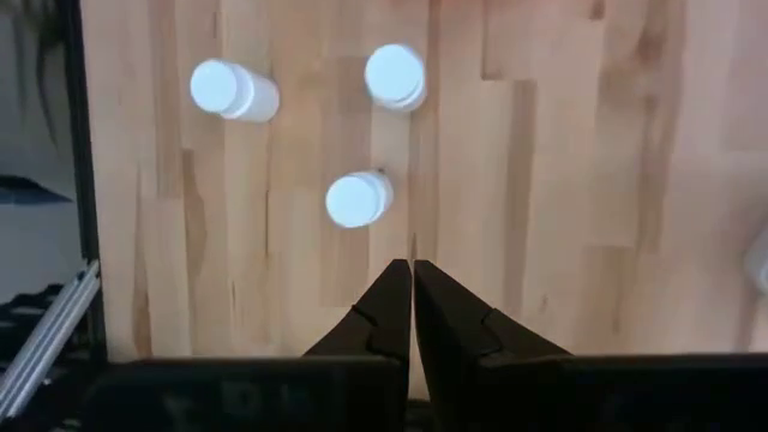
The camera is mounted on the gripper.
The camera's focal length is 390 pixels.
Question: What does the bottle at pixel column 233, row 94 measure lengthwise? Answer in a sentence.
Answer: It's about 7.2 centimeters long.

Question: If I'm looking through this camera, how far away is the bottle at pixel column 233, row 94? Tell me briefly.
Answer: Looks like 26.8 centimeters.

Question: Tell me if the bottle at pixel column 233, row 94 would slide into a 1.6 centimeters opening without touching the sides.
Answer: no

Question: How wide does the round cap at pixel column 393, row 66 measure? Answer in a sentence.
Answer: I'd say 3.7 centimeters.

